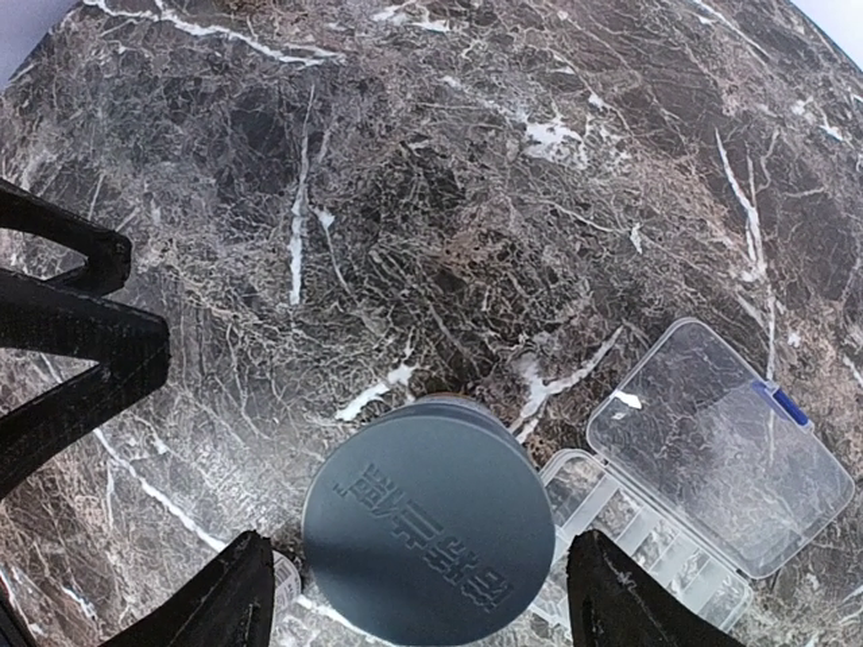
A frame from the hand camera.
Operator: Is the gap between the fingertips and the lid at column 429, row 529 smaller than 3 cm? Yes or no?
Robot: Yes.
